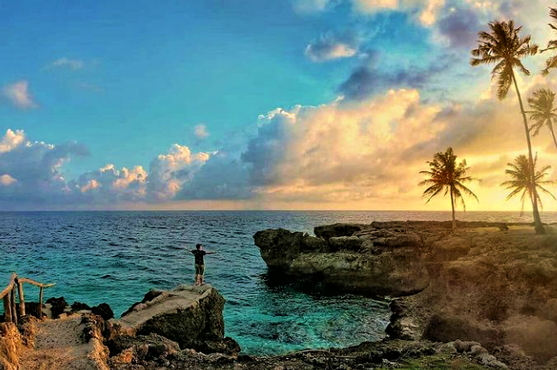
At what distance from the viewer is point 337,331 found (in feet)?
77.7

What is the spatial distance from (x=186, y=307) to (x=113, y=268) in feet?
115

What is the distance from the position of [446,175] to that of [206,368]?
5272 centimetres

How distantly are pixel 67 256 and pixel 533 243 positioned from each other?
64859 mm

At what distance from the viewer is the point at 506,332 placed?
16.3 metres

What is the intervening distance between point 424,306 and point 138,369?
72.3 ft

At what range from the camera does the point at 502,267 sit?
829 inches

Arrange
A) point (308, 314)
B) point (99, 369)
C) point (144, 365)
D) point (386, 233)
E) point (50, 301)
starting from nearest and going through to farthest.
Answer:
point (99, 369), point (144, 365), point (50, 301), point (308, 314), point (386, 233)

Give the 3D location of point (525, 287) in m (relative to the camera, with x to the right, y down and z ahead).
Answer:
(13.40, 5.56, 19.16)

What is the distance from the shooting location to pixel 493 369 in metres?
11.8

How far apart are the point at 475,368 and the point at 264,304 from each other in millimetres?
22766

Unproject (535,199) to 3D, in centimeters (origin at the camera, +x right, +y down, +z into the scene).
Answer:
(2736, 161, 3775)

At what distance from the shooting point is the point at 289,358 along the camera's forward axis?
1344cm

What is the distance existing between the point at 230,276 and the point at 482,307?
3315 cm

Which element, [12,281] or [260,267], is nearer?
[12,281]

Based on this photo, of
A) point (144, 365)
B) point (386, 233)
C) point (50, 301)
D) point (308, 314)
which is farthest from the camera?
point (386, 233)

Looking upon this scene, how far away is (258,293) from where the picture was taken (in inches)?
1476

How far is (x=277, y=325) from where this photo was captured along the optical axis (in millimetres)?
25544

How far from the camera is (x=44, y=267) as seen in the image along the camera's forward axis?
50.0 m

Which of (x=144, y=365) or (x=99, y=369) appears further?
(x=144, y=365)

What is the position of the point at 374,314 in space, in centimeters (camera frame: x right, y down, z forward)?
(750, 1018, 2783)

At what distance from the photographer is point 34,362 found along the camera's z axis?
9.93 m
